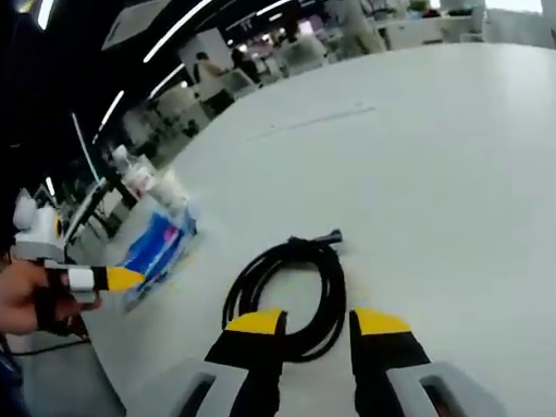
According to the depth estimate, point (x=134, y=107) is 162.2 inches from the camera.
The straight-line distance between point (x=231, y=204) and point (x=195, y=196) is 5.4 inches.
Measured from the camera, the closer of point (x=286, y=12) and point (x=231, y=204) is point (x=231, y=204).
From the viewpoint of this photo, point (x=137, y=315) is 10.7 inches away.
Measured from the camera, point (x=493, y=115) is 7.7 inches away.
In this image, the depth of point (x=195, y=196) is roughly 17.4 inches.
